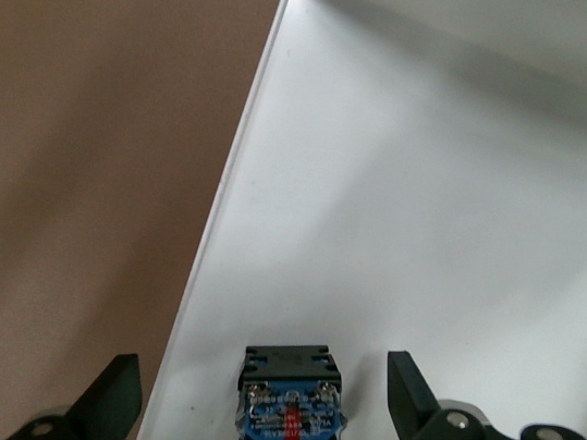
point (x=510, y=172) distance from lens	0.168 m
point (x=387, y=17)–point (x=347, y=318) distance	0.118 m
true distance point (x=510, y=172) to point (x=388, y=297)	0.070 m
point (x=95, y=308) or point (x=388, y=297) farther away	point (x=95, y=308)
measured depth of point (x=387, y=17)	0.157 m
